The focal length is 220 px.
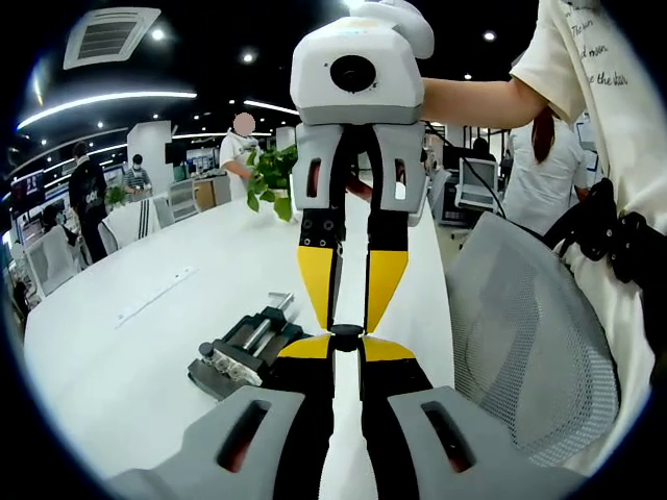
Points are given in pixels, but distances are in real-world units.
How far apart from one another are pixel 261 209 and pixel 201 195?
12.975ft

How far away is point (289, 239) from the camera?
26.20 inches

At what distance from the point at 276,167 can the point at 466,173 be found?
7.001ft

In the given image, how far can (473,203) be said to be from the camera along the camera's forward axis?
6.579ft

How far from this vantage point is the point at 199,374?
0.17 metres

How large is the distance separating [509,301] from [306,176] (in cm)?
29.8

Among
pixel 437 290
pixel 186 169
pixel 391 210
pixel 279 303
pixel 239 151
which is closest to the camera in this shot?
pixel 391 210

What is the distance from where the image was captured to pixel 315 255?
0.12 metres

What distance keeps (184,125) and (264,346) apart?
6098 millimetres

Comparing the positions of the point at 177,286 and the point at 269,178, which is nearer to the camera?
the point at 177,286

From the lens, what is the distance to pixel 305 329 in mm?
312

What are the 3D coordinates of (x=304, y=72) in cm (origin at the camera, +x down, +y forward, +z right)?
(-8.8, 8.8, -1.9)

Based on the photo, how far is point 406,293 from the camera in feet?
1.28

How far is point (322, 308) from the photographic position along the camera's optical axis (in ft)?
0.39

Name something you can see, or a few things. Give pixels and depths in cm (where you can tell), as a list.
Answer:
- grey mesh chair (532,333)
- white T-shirt (636,130)
- green potted plant (273,175): 72.0 cm

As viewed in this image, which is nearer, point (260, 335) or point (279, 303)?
point (260, 335)

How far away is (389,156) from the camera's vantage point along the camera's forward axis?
12.3 cm

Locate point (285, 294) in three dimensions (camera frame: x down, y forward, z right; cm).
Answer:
(8.3, 34.3, -9.3)
